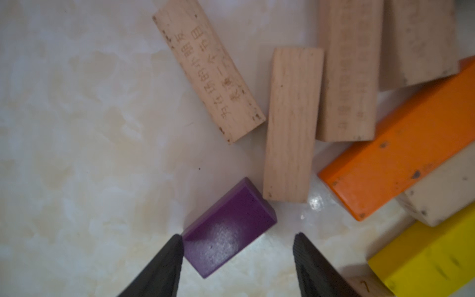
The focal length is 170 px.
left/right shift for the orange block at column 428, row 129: 94mm right
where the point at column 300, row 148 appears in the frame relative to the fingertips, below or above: Above
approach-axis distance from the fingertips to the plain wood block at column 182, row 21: 43mm
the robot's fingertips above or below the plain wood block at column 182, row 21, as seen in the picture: Below
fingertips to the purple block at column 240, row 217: 14mm
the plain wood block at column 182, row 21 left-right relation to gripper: Left
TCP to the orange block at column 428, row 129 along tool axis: 15mm
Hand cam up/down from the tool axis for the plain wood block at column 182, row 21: Up
